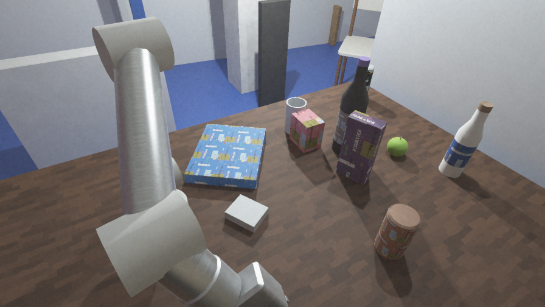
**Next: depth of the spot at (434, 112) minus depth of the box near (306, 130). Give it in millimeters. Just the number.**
255

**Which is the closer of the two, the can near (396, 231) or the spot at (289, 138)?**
can near (396, 231)

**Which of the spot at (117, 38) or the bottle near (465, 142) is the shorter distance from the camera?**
spot at (117, 38)

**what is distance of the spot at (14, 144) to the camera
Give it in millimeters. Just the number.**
2015

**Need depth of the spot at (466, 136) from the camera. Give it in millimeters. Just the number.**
794

